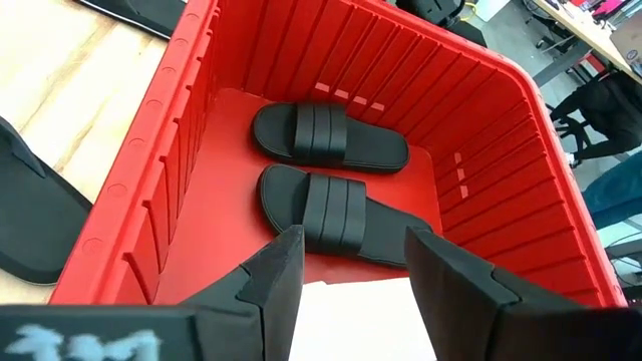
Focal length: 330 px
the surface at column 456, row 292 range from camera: 0.073 meters
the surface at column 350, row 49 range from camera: 0.437 meters
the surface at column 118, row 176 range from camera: 0.181 meters
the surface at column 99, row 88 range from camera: 0.412 meters
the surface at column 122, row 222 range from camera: 0.171 meters
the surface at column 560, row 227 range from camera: 0.357 meters
